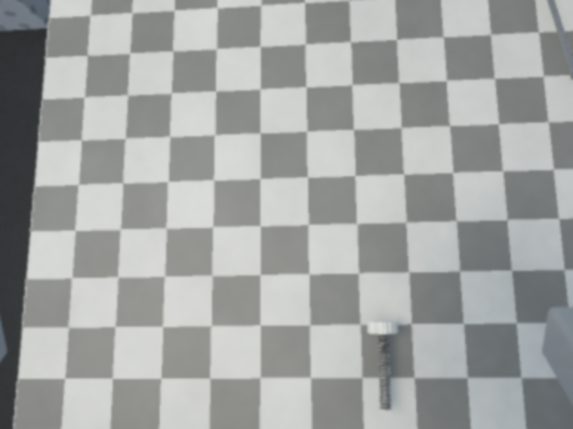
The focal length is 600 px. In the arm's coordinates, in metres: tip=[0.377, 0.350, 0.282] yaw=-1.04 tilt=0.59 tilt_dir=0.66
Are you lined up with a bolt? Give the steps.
Bolt: pixel (384, 358)
Going straight down, the gripper lands at: (334, 308)
Error right in the image ~ 0.032 m
Error up in the image ~ -0.031 m
Image right, in the arm's axes = (cos(yaw), sin(yaw)) = (cos(-1.04), sin(-1.04)) = (0.506, -0.862)
Image up, in the arm's axes = (-sin(yaw), cos(yaw)) = (0.862, 0.506)
Move = error right * image right + error up * image up = 0.032 * (0.506, -0.862) + (-0.031) * (0.862, 0.506) = (-0.011, -0.043) m
Target = tip + move = (0.377, 0.350) + (-0.011, -0.043) = (0.366, 0.307) m
Length of the move = sqrt((-0.011)**2 + (-0.043)**2) = 0.044 m
Lined up (within 0.02 m)? 0.044 >= 0.02, so no
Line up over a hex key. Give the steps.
Hex key: pixel (563, 36)
Going straight down, the gripper lands at: (334, 308)
Error right in the image ~ 0.165 m
Error up in the image ~ 0.188 m
Image right, in the arm's axes = (cos(yaw), sin(yaw)) = (cos(-1.04), sin(-1.04)) = (0.506, -0.862)
Image up, in the arm's axes = (-sin(yaw), cos(yaw)) = (0.862, 0.506)
Move = error right * image right + error up * image up = 0.165 * (0.506, -0.862) + 0.188 * (0.862, 0.506) = (0.246, -0.047) m
Target = tip + move = (0.377, 0.350) + (0.246, -0.047) = (0.623, 0.303) m
Length of the move = sqrt(0.246**2 + (-0.047)**2) = 0.250 m
Lined up already (within 0.02 m)? 0.250 >= 0.02, so no
